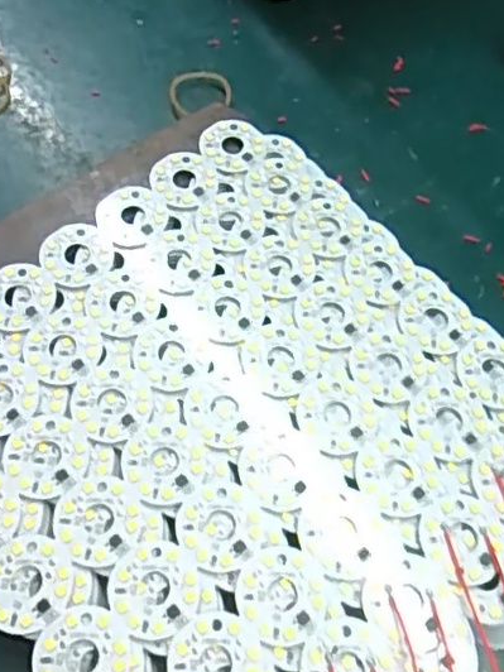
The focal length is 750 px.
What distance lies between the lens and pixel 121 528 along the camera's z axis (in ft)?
0.895

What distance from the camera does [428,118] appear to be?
0.396m

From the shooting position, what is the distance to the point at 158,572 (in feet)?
0.880

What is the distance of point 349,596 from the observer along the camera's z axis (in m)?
0.271

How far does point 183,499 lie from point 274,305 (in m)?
0.090

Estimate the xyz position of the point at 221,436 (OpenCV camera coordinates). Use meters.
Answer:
(-0.012, 0.038, 0.292)

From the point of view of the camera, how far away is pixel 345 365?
12.13 inches

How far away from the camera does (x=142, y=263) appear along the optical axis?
31.8 centimetres

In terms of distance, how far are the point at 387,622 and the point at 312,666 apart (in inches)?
1.17

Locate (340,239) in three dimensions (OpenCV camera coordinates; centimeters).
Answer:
(3.9, -4.4, 33.3)

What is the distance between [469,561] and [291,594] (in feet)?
0.214

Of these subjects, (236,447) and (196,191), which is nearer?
(236,447)

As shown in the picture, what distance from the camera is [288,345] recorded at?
310 millimetres

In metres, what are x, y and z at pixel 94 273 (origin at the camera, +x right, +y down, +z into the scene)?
(-0.068, -0.027, 0.315)

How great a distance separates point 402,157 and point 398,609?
0.712 ft

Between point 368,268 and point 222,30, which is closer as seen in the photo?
point 368,268

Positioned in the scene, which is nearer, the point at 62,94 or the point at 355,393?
the point at 355,393

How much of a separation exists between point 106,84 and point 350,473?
23.6 centimetres

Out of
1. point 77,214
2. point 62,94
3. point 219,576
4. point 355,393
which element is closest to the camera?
point 219,576

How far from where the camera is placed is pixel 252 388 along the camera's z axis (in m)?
0.301

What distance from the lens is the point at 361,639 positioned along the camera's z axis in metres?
0.266

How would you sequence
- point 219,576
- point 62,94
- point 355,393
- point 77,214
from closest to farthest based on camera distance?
point 219,576
point 355,393
point 77,214
point 62,94

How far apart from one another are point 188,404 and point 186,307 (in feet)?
0.141
